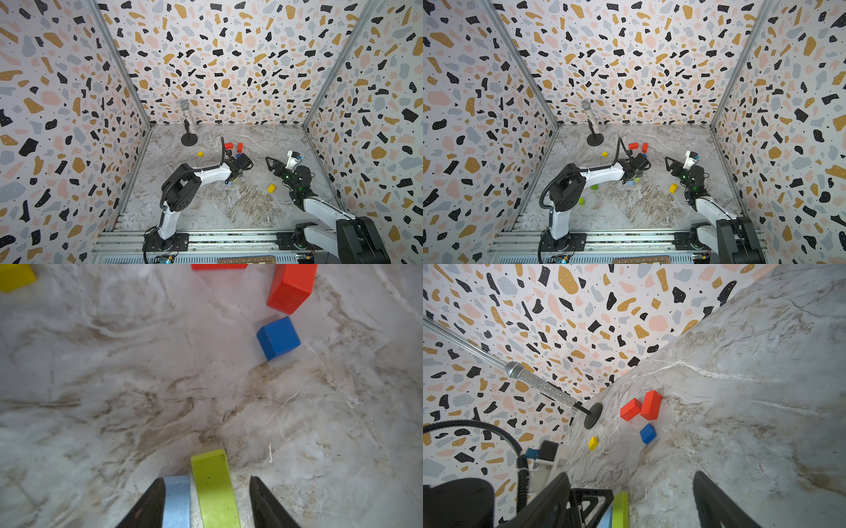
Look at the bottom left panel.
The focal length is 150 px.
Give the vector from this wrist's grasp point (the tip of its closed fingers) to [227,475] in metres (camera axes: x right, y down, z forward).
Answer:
(0.016, 0.006, 0.030)

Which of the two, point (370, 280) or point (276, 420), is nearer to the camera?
point (276, 420)

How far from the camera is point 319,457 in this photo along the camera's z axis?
151 mm

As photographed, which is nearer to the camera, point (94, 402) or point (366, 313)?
point (94, 402)

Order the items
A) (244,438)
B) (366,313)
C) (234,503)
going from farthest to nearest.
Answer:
(366,313), (244,438), (234,503)

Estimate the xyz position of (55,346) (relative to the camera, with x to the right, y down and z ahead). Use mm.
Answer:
(-137, -47, 133)

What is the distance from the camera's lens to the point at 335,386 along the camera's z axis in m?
0.16

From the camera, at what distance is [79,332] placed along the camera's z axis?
137mm

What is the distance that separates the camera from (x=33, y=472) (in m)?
0.12

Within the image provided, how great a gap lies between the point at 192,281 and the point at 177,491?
0.19m

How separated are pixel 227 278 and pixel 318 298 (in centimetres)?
10.6

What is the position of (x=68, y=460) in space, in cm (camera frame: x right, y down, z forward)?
(-11.9, 4.6, 12.6)

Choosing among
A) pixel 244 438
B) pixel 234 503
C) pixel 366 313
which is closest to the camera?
pixel 234 503

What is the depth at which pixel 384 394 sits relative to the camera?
16.6 centimetres

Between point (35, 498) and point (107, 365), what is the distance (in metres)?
0.12

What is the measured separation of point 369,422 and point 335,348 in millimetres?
83

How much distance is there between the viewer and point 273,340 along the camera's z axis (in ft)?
0.46

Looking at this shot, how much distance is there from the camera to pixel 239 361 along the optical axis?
0.497 feet

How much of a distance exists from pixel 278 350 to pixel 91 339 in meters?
0.17

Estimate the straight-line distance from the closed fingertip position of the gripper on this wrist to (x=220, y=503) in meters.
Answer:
0.04

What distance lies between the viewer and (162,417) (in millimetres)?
138

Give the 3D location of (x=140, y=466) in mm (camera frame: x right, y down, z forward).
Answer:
(-61, 53, 132)

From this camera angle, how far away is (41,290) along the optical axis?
0.448ft

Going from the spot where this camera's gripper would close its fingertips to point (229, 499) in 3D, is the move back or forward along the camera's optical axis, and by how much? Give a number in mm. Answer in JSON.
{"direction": "forward", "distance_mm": 27}

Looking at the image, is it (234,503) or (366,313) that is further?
(366,313)

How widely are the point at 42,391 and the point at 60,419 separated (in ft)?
0.09

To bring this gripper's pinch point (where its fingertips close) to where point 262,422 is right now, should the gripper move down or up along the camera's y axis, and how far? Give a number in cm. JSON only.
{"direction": "up", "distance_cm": 3.3}
